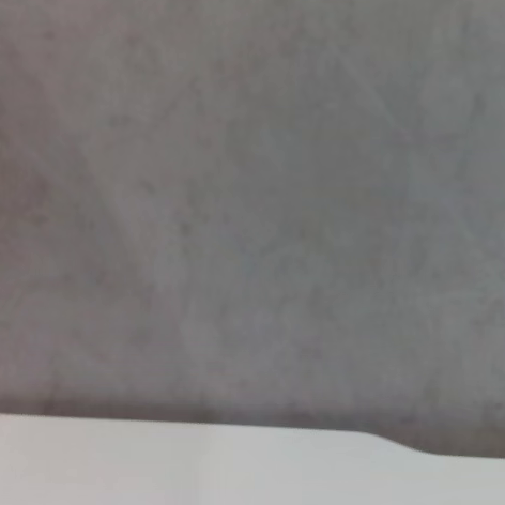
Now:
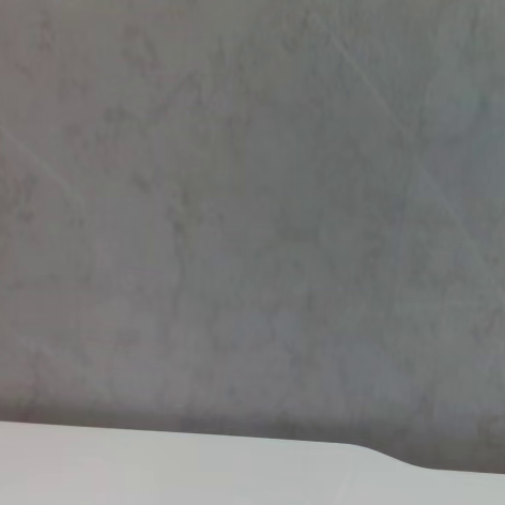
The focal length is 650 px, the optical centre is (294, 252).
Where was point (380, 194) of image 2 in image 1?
[380, 191]
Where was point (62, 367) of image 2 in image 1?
[78, 363]
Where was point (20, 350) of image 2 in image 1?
[38, 348]
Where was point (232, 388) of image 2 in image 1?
[241, 381]
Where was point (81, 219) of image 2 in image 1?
[92, 223]
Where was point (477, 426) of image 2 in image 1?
[480, 414]
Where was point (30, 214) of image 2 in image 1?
[43, 218]
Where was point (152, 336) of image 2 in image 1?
[163, 332]
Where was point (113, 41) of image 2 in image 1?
[117, 50]
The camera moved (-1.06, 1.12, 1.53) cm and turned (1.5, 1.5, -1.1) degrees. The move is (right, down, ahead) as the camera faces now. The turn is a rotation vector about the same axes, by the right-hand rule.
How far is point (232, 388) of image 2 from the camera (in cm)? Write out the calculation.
In image 1: (241, 381)
Lens distortion: small
Corrected for the turn = (241, 381) rotated by (-1.5, -1.5, 1.1) degrees = (221, 398)
Parallax in x = 221 - 232 = -11 px
Pixels from centre = 221 - 294 = -73 px
Depth = (focal length × move right - pixels from centre × move ahead) / parallax = (650 × (-1.06) - (-73) × 1.53) / (-11) = (-689 - (-111.69)) / (-11) = -577.31 / (-11) = 52.5 cm
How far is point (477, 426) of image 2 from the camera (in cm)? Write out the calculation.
In image 1: (480, 414)
Lens distortion: small
Corrected for the turn = (480, 414) rotated by (-1.5, -1.5, 1.1) degrees = (460, 434)
Parallax in x = 460 - 477 = -17 px
Pixels from centre = 460 - 294 = 166 px
Depth = (focal length × move right - pixels from centre × move ahead) / parallax = (650 × (-1.06) - 166 × 1.53) / (-17) = (-689 - 253.98) / (-17) = -942.98 / (-17) = 55.5 cm
